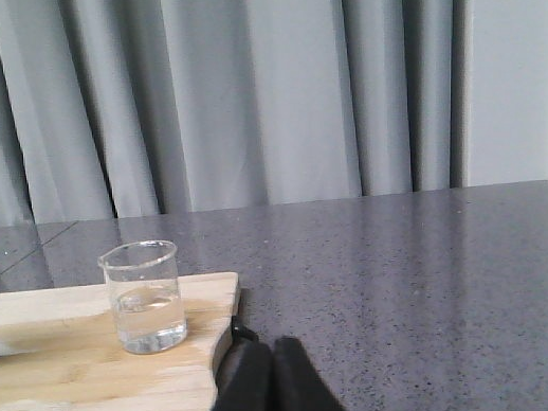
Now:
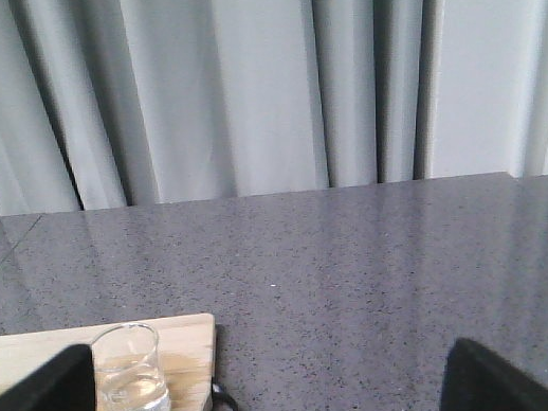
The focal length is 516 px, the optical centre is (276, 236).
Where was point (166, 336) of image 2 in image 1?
[188, 288]
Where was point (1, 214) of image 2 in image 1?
[37, 221]
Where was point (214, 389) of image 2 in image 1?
[234, 326]
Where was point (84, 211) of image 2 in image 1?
[117, 218]
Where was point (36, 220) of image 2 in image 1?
[70, 225]
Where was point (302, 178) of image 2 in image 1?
[334, 187]
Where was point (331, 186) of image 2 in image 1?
[364, 195]
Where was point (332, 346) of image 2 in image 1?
[364, 301]
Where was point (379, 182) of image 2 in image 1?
[414, 191]
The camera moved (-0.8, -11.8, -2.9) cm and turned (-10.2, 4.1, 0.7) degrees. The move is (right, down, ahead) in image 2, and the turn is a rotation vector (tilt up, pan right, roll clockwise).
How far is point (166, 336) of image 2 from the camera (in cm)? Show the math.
Match in image 1: (188, 288)
Lens distortion: small
Without the rotation = (188, 288) rotated by (10.2, -4.1, -0.7) degrees = (150, 197)
Shift in y = 197 - 336 = -139 px
Pixels from centre = 197 - 236 = -39 px
Depth = (focal length * move down - pixels from centre * move ahead) / shift = (516 * (-11.8) - (-39) * (-2.9)) / (-139) = (-6088.8 - 113.1) / (-139) = -6201.9 / (-139) = 44.6 cm
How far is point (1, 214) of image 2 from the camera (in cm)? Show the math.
Match in image 1: (37, 221)
Lens distortion: small
Without the rotation = (37, 221) rotated by (10.2, -4.1, -0.7) degrees = (-16, 129)
Shift in y = 129 - 214 = -85 px
Pixels from centre = 129 - 236 = -107 px
Depth = (focal length * move down - pixels from centre * move ahead) / shift = (516 * (-11.8) - (-107) * (-2.9)) / (-85) = (-6088.8 - 310.3) / (-85) = -6399.1 / (-85) = 75.3 cm
